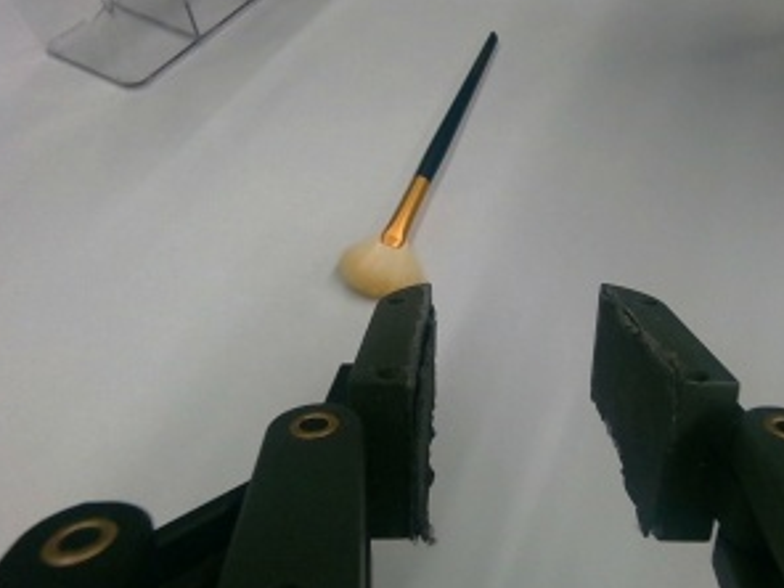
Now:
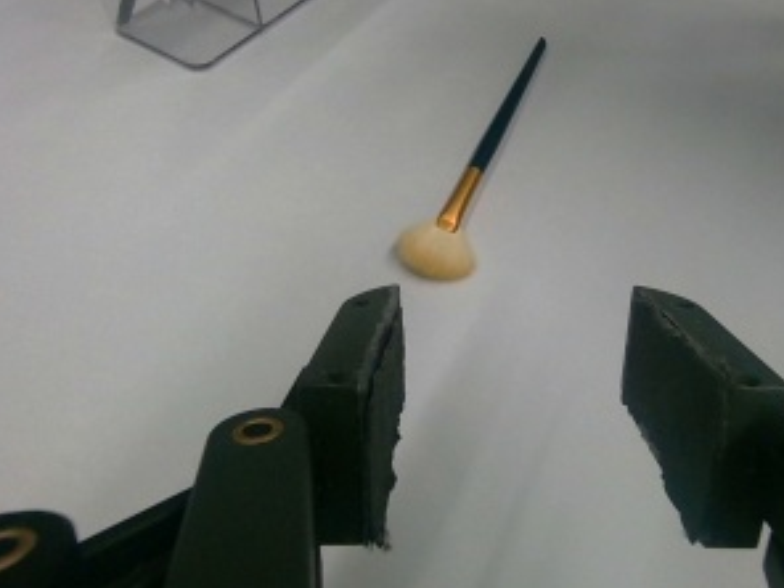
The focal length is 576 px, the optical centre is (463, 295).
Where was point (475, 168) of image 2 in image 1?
[422, 178]
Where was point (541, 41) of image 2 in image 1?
[492, 35]
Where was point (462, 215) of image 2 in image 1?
[408, 229]
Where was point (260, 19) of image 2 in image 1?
[197, 30]
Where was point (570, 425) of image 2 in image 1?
[524, 448]
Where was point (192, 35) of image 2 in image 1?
[125, 51]
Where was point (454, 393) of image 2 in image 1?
hidden
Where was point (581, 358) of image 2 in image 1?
[535, 376]
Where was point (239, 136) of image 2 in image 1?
[176, 157]
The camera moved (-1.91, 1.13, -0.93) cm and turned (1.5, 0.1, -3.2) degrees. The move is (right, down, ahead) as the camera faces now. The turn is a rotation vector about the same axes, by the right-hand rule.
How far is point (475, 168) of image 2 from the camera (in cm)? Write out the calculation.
Match in image 1: (422, 178)
Lens distortion: small
Corrected for the turn = (422, 178) rotated by (-1.5, -0.1, 3.2) degrees = (427, 191)
Parallax in x = 427 - 475 = -48 px
Pixels from centre = 427 - 463 = -36 px
Depth = (focal length × move right - pixels from centre × move ahead) / parallax = (576 × (-1.91) - (-36) × (-0.93)) / (-48) = (-1100.16 - 33.48) / (-48) = -1133.64 / (-48) = 23.6 cm
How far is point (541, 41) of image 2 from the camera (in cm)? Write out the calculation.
Match in image 1: (492, 35)
Lens distortion: small
Corrected for the turn = (492, 35) rotated by (-1.5, -0.1, 3.2) degrees = (505, 55)
Parallax in x = 505 - 541 = -36 px
Pixels from centre = 505 - 463 = 42 px
Depth = (focal length × move right - pixels from centre × move ahead) / parallax = (576 × (-1.91) - 42 × (-0.93)) / (-36) = (-1100.16 - (-39.06)) / (-36) = -1061.1 / (-36) = 29.5 cm
